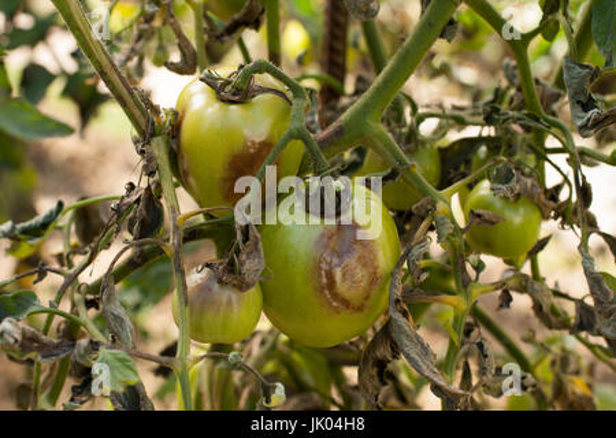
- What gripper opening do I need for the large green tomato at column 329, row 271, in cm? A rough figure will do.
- 7 centimeters or so.
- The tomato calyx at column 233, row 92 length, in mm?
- 47 millimeters or so.
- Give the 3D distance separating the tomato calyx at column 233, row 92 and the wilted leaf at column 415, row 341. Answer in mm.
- It's about 156 millimeters.
